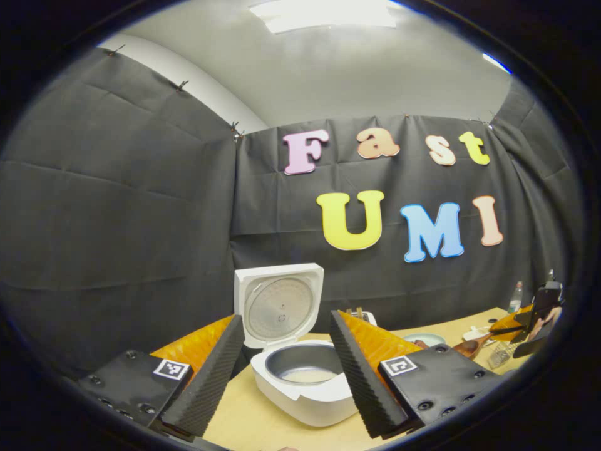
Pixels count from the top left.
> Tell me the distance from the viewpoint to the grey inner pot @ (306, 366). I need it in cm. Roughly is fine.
47 cm
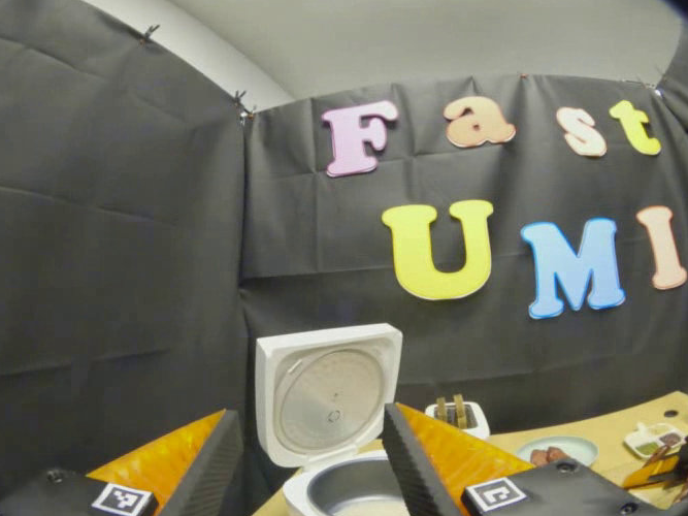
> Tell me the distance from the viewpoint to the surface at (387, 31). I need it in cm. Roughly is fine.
198 cm
